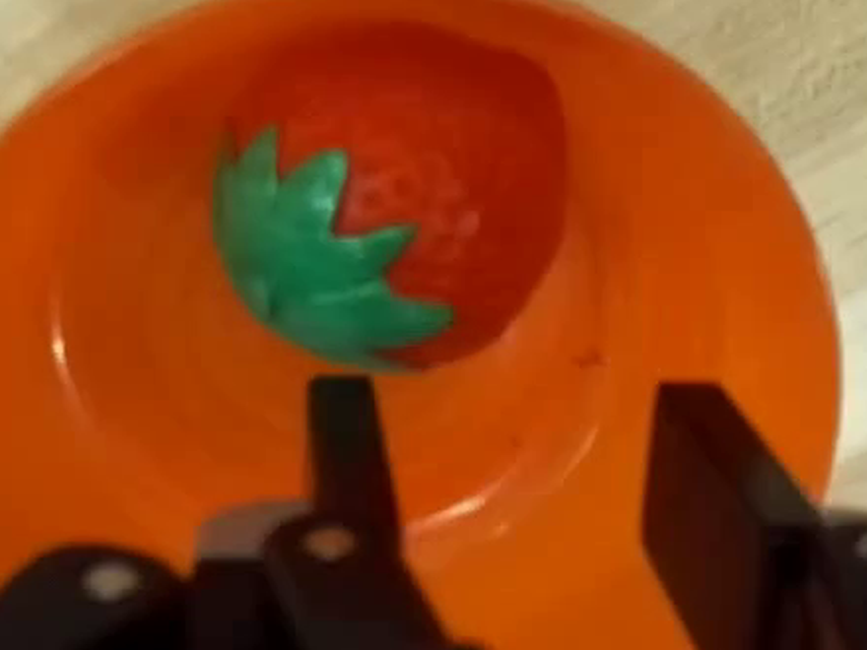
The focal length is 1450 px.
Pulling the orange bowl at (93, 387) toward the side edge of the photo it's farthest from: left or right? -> right
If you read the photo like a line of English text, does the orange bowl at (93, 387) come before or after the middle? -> before
